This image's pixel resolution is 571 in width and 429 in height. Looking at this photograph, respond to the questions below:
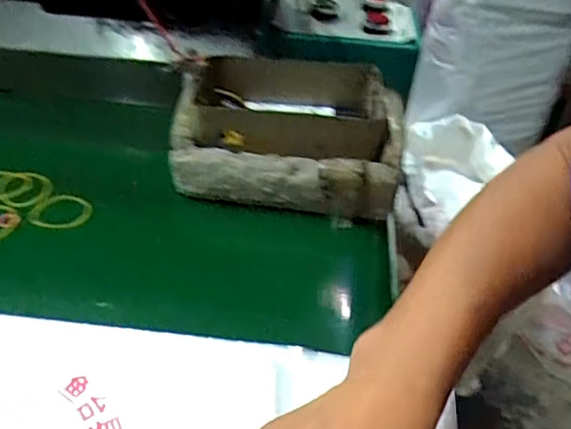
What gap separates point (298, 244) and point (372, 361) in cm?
22.8

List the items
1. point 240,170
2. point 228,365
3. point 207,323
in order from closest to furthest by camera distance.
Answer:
point 228,365, point 240,170, point 207,323

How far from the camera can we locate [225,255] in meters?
0.549

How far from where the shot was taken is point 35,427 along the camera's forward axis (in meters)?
0.331

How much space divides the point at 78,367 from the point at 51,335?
0.030 meters

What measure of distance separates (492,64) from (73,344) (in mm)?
1332

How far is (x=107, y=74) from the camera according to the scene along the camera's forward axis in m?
0.597

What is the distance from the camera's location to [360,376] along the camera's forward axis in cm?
28.3

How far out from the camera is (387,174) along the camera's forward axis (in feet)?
1.550

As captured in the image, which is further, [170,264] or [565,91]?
[565,91]

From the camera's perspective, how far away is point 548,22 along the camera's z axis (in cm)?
136.8

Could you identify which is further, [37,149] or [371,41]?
[37,149]

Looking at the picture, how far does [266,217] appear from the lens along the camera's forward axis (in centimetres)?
50.3

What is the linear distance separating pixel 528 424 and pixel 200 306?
0.796 meters

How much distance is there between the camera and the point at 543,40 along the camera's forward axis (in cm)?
139.3

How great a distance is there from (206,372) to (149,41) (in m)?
0.365

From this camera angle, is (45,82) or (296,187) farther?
(45,82)

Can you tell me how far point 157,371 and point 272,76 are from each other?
0.992ft

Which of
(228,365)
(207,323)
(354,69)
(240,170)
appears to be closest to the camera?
(228,365)

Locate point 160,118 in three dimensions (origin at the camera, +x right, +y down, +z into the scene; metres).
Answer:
(-0.136, -0.105, 0.623)

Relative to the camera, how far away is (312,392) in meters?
0.357

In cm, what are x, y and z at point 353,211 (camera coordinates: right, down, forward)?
(5.9, -0.3, 48.7)

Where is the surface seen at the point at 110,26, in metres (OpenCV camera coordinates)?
(-0.180, -0.193, 0.587)
